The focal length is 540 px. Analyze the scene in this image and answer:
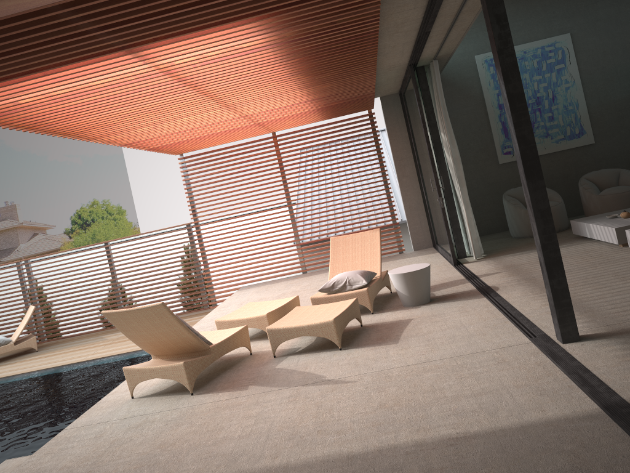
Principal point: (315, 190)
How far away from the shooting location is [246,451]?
10.6ft

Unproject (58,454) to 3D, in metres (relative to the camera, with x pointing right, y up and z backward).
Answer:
(-1.83, -1.88, -3.87)

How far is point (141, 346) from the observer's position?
4985mm

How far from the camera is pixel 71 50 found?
3875 millimetres

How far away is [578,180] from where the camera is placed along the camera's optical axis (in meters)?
9.91

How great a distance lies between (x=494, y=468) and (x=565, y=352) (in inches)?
56.1

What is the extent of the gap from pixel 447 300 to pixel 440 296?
0.27 metres

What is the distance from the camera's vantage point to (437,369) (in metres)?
3.90

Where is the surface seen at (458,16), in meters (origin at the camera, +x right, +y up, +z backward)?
(1.54, 1.87, -5.84)

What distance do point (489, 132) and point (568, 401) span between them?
7644 mm

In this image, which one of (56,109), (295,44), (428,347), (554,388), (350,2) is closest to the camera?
(554,388)

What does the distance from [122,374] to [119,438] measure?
132 inches

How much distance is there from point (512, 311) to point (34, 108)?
4764mm

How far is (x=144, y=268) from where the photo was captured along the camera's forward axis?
1079 centimetres

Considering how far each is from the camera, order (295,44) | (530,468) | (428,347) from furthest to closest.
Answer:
(295,44) > (428,347) > (530,468)

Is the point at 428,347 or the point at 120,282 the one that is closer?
the point at 428,347

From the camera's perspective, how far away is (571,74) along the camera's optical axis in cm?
987

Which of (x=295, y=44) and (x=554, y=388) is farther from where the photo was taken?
(x=295, y=44)

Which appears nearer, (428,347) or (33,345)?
(428,347)

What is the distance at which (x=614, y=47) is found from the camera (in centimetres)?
983

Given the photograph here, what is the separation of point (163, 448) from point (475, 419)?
201 centimetres

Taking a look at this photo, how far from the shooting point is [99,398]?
20.3 feet

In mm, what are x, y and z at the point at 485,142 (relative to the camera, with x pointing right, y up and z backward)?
(3160, 892, -10064)
